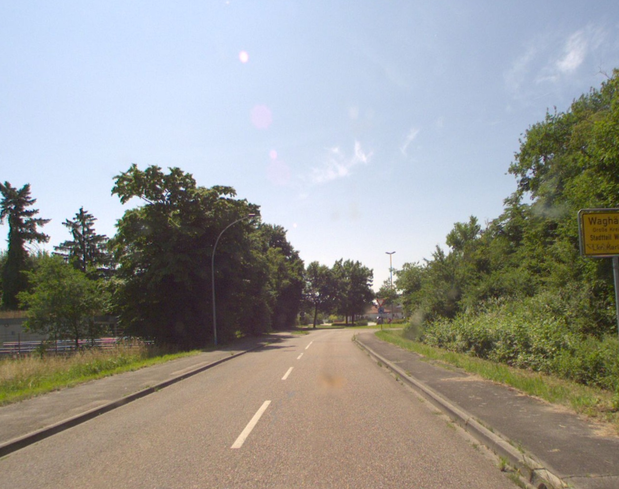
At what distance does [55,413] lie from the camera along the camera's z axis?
7675 millimetres

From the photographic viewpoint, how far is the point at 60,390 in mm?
10390

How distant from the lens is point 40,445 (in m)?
5.95

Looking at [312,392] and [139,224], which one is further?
[139,224]

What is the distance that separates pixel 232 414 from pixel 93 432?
6.72 feet

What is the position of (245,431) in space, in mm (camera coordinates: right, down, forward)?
(-883, 2531, 6025)

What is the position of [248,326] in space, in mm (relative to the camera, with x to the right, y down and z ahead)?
(-6569, 8754, 48694)

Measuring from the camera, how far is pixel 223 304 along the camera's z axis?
33.9m

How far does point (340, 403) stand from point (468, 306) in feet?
73.6

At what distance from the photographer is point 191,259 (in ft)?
93.0

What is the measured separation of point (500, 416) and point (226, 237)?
86.9 ft

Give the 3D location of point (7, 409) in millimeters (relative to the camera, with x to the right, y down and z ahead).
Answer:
(-5508, 2970, 8167)

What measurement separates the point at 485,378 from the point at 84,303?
90.7ft

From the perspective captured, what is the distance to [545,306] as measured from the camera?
20.7 meters

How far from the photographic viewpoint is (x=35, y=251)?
71.3m

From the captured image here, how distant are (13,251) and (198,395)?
6185 centimetres

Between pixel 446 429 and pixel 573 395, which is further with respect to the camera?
pixel 573 395

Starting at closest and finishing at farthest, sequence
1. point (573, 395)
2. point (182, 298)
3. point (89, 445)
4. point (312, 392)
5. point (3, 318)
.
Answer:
point (89, 445) → point (573, 395) → point (312, 392) → point (182, 298) → point (3, 318)

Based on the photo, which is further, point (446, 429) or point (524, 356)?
point (524, 356)

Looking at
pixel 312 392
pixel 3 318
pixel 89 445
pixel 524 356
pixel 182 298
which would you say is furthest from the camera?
pixel 3 318

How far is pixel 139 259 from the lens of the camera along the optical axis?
2940 cm

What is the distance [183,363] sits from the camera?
16654mm

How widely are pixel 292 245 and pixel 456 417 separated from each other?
242 feet
